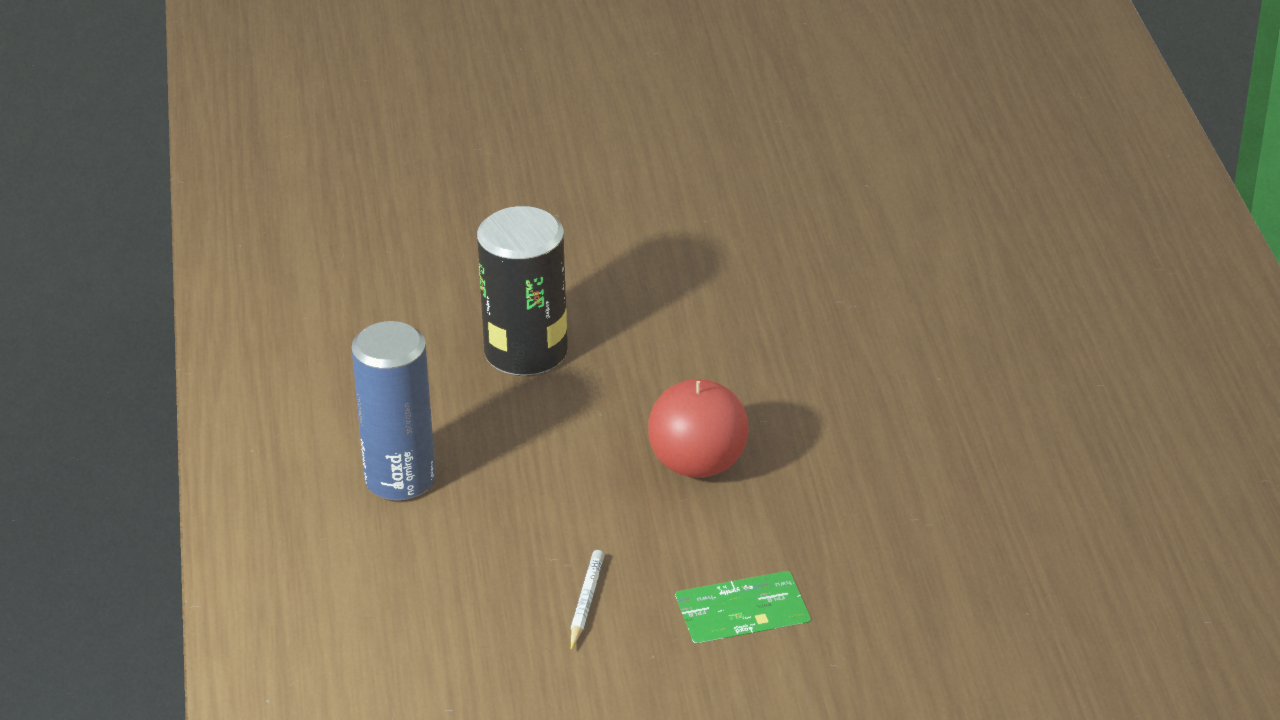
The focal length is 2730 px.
- the can at 394,410 depth estimate (m): 1.97
- viewer distance to the spot at 589,511 (m): 2.02
- the pencil at 586,595 depth (from camera) (m): 1.94
